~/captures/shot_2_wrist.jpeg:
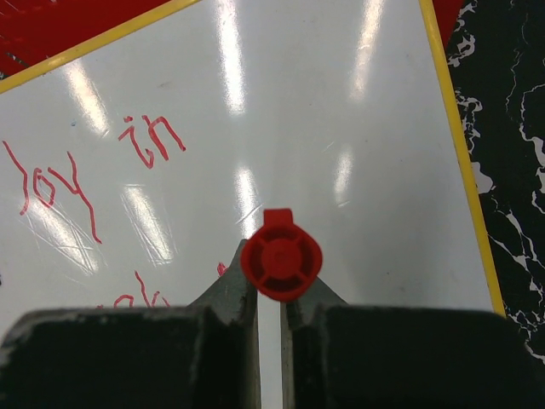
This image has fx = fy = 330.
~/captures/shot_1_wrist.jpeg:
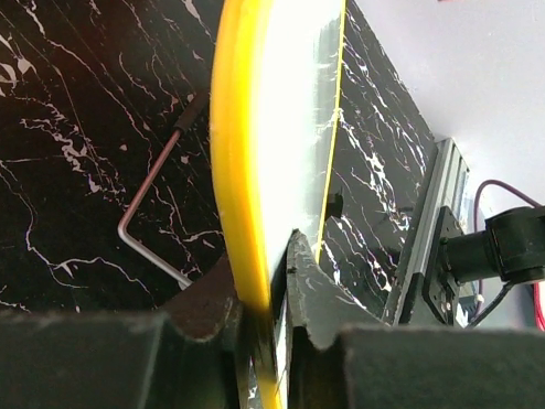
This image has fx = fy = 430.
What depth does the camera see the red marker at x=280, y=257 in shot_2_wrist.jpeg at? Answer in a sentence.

The depth is 0.071 m.

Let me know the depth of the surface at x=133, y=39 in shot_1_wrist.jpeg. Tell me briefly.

About 0.316 m.

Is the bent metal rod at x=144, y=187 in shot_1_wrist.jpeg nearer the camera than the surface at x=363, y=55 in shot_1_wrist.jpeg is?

Yes.

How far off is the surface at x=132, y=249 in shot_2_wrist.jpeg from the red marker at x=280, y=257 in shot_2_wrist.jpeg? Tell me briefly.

Close to 0.184 m.

